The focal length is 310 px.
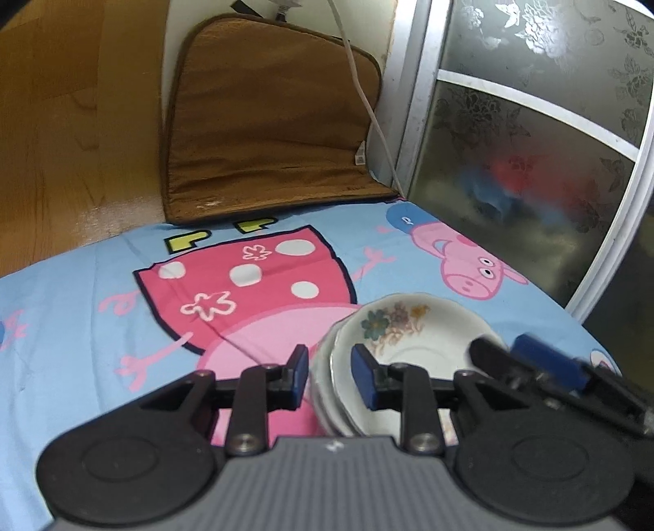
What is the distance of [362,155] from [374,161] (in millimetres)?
40

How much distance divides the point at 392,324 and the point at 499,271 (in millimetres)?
240

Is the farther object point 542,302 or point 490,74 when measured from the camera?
point 490,74

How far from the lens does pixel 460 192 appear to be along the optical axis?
0.548 meters

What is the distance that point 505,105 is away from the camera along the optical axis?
1.316ft

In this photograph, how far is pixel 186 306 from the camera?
0.746 ft

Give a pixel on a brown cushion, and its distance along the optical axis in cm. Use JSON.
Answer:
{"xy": [266, 123], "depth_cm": 40.8}

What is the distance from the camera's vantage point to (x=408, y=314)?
0.633 feet

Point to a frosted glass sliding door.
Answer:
(531, 143)

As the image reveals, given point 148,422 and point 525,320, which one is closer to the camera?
point 148,422

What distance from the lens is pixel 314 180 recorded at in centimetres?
49.2

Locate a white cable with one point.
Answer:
(366, 103)

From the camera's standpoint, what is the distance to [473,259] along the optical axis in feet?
1.200

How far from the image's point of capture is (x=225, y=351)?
0.654 ft

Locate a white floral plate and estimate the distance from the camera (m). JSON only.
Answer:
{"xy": [413, 339], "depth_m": 0.190}

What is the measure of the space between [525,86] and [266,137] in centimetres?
44.3

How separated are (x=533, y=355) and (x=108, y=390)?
0.880 ft

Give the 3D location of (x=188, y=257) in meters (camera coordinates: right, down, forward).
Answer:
(-0.145, -0.023, 0.278)

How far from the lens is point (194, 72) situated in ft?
0.971

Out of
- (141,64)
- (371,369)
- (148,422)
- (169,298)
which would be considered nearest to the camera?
(148,422)

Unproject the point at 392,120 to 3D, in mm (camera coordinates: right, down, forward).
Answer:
(117, -325, 551)

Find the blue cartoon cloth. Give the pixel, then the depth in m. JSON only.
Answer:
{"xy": [82, 311], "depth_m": 0.199}
